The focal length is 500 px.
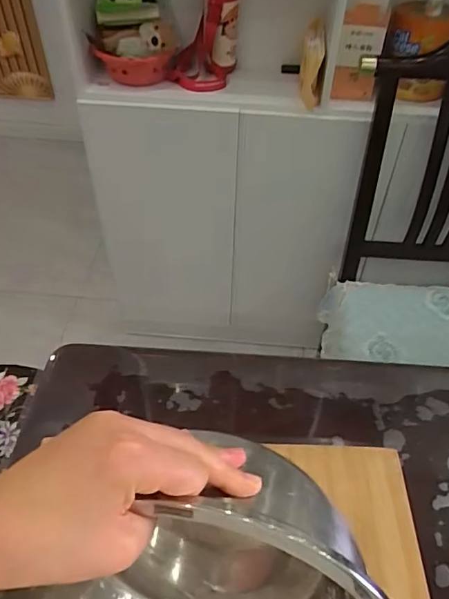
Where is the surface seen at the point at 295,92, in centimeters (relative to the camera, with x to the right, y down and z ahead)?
(15.9, -46.5, 110.9)

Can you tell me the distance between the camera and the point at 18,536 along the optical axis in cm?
22.4

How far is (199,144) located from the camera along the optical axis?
1230 mm

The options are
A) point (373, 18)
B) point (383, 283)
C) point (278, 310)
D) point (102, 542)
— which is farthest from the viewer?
point (278, 310)

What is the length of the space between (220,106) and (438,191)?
1.757ft

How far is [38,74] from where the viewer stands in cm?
242.2

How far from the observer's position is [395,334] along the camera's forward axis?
117.8 centimetres

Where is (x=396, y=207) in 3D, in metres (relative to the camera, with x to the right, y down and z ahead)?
(0.415, -0.222, 1.188)

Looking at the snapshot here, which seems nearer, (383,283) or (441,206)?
(441,206)

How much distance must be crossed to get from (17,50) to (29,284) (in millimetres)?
1185

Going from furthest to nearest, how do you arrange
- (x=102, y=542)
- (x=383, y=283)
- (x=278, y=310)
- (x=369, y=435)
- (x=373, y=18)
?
(x=278, y=310) → (x=383, y=283) → (x=373, y=18) → (x=369, y=435) → (x=102, y=542)

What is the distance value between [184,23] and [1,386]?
37.03 inches

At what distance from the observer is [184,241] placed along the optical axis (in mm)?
1539

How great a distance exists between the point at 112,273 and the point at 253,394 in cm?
118.9

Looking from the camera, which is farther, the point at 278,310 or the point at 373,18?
the point at 278,310

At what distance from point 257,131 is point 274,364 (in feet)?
2.260

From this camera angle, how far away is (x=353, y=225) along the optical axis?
1.236 m

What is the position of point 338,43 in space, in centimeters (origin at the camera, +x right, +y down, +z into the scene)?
(23.9, -53.8, 103.8)

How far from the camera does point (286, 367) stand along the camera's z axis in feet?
2.210

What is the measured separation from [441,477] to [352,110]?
2.714ft

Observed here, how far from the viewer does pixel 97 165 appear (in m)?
1.378

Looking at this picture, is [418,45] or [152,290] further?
[152,290]

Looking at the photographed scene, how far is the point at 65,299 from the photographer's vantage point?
1.860 meters
